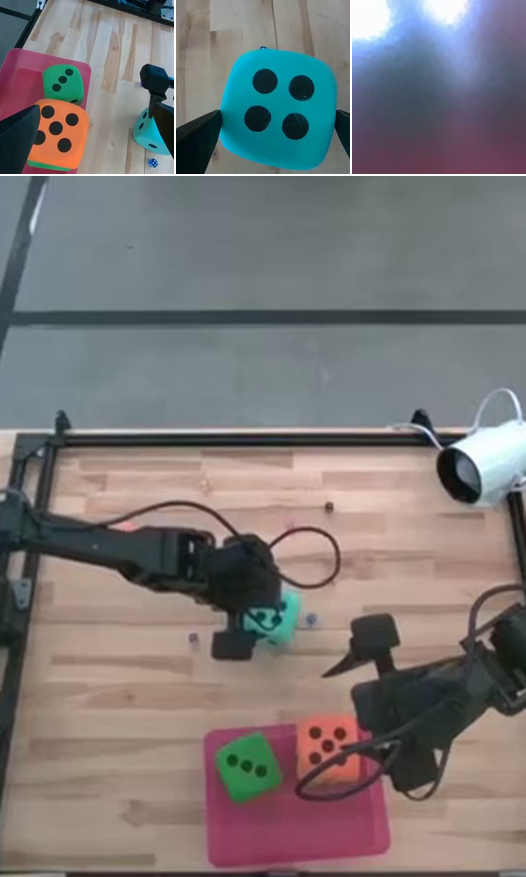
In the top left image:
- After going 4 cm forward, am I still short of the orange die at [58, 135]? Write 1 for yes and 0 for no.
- 1
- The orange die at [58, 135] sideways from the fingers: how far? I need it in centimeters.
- 4.4 cm left
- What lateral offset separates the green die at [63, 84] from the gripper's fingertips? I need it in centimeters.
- 5.4 cm left
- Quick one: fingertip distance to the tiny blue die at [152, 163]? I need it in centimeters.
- roughly 31.6 cm
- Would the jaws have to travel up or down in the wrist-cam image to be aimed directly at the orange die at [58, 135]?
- down
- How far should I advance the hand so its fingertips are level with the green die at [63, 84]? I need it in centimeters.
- roughly 19.5 cm
